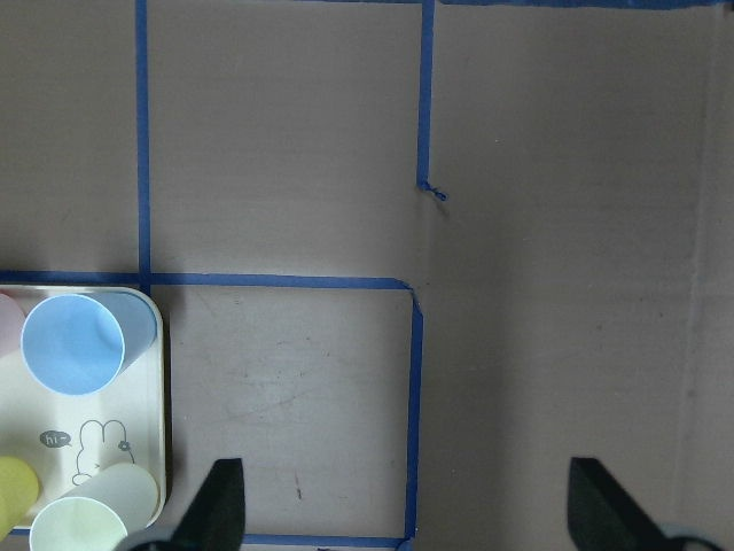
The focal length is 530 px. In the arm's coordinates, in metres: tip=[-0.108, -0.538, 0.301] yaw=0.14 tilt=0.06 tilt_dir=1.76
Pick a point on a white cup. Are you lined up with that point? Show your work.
White cup: pixel (112, 505)
Where the gripper would land: (388, 326)
Gap right in the image ≈ -0.215 m
Gap up in the image ≈ -0.124 m
Image right, in the arm's axes = (cos(yaw), sin(yaw)) = (cos(0.14), sin(0.14)) = (0.990, 0.140)
Image up, in the arm's axes = (-sin(yaw), cos(yaw)) = (-0.140, 0.990)
Move = gap right * image right + gap up * image up = -0.215 * (0.990, 0.140) + (-0.124) * (-0.140, 0.990) = (-0.195, -0.153) m
Goal = tip + move = (-0.108, -0.538) + (-0.195, -0.153) = (-0.303, -0.691) m
Length of the move = sqrt((-0.195)^2 + (-0.153)^2) = 0.248 m
Lined up (within 0.02 m)? 0.248 >= 0.02, so no
